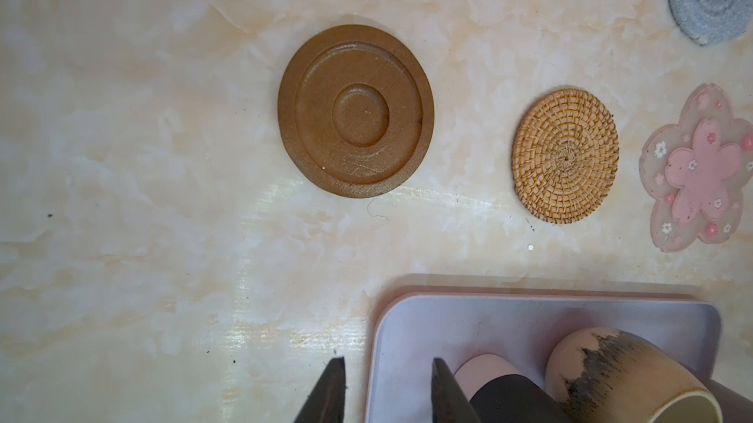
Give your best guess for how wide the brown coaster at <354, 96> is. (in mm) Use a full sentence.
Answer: Side to side, the width of the brown coaster at <354, 96> is about 108 millimetres.
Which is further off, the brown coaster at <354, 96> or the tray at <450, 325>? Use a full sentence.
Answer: Between the brown coaster at <354, 96> and the tray at <450, 325>, the object deeper in the scene is the tray.
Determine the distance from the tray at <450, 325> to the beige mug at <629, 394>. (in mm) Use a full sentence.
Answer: The distance from the tray at <450, 325> to the beige mug at <629, 394> is 126 millimetres.
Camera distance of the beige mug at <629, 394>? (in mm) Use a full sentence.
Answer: The camera depth at the beige mug at <629, 394> is 201 millimetres.
